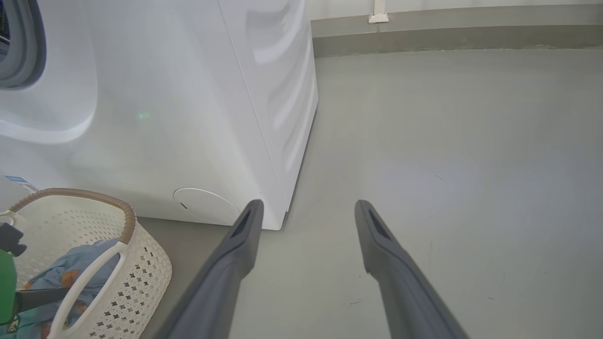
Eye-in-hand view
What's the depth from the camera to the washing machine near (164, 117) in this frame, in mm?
It's 220 millimeters away.
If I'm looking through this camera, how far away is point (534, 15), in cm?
I'd estimate 70.9 centimeters.
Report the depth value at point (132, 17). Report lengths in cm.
Roughly 15.1 centimeters from the viewpoint.
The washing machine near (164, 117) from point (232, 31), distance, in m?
My estimate is 0.102 meters.
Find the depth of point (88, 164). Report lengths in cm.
Somewhere near 32.6 centimeters.
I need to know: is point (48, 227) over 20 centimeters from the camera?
Yes
